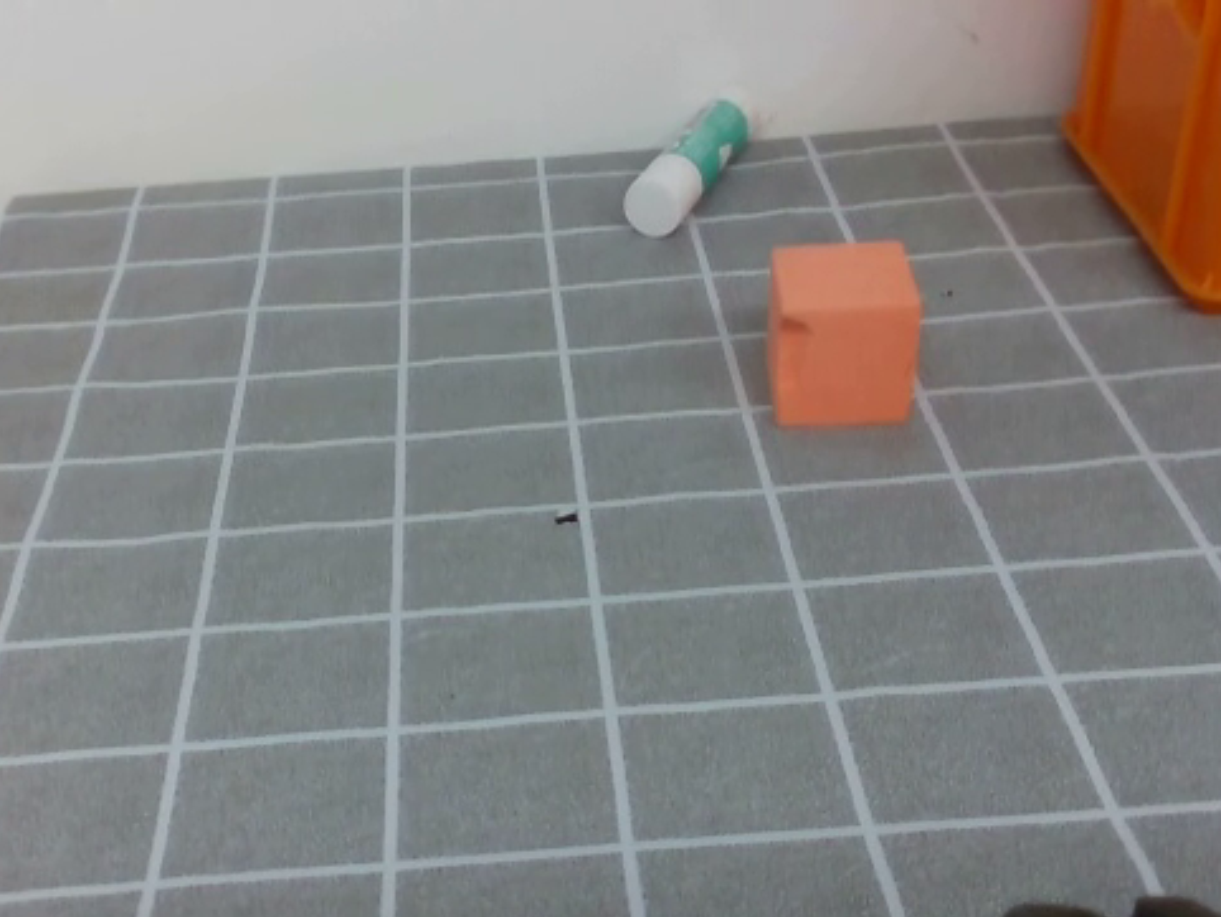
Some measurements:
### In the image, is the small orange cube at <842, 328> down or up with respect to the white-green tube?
down

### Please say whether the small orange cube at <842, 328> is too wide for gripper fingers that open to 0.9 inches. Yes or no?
yes

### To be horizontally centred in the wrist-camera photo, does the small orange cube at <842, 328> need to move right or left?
left

